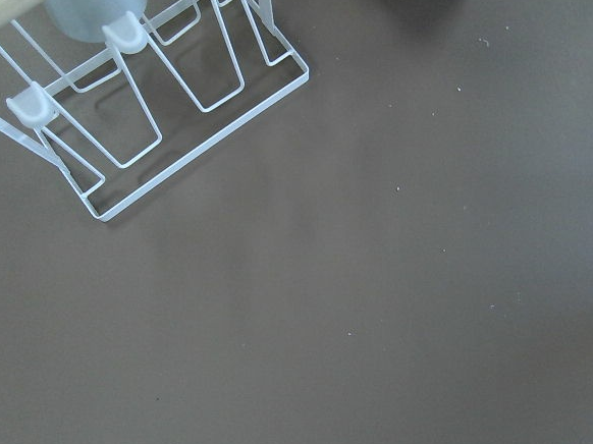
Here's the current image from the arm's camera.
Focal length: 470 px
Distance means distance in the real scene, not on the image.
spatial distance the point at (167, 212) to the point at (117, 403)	16.3 cm
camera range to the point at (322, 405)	38.3 cm
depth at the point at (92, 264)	40.8 cm
